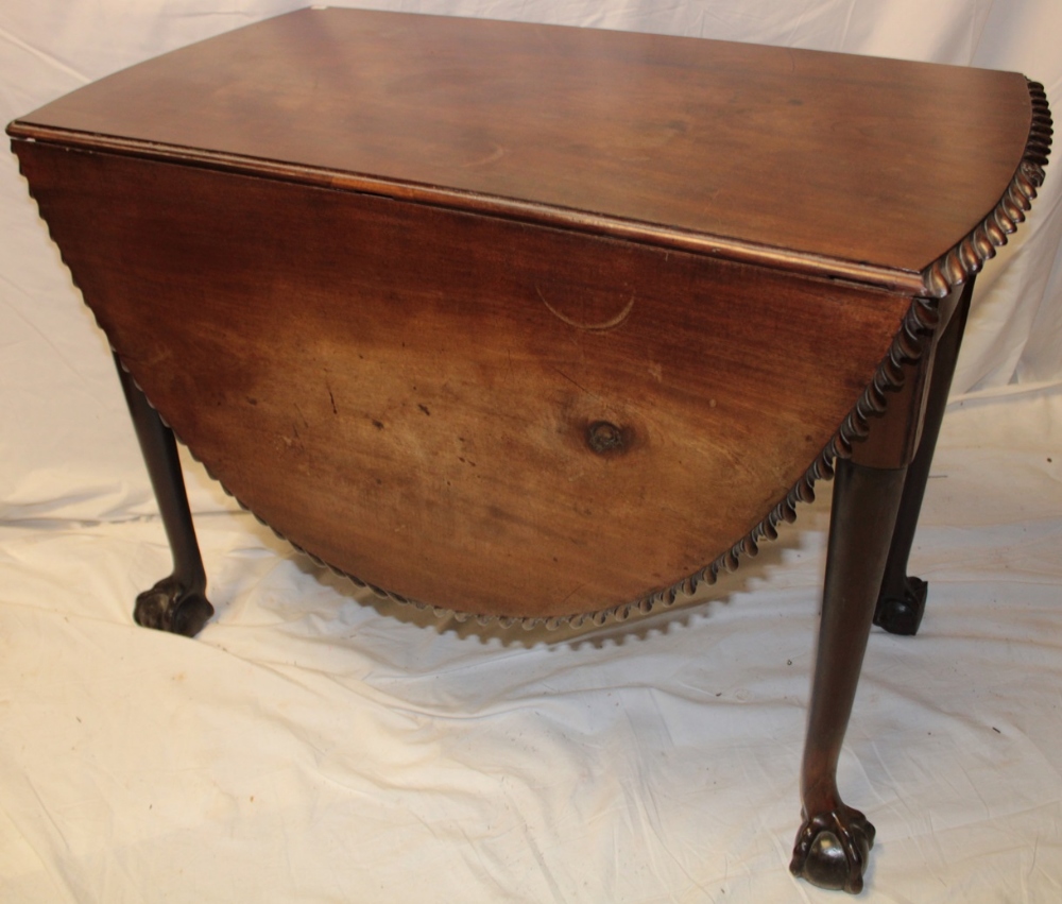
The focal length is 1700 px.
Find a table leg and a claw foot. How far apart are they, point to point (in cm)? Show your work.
Table leg: at (840, 672), depth ≈ 184.1 cm
Claw foot: at (834, 849), depth ≈ 190.1 cm
Offset in the image plane ≈ 20.5 cm
Depth offset = 190.1 - 184.1 = 6.0 cm
Straight-line distance = √(offset in the image plane² + depth offset²) = √(20.5² + 6.0²) = 21.4 cm
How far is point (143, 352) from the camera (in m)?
2.003
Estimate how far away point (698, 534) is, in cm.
176.6
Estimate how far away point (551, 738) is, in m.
2.139
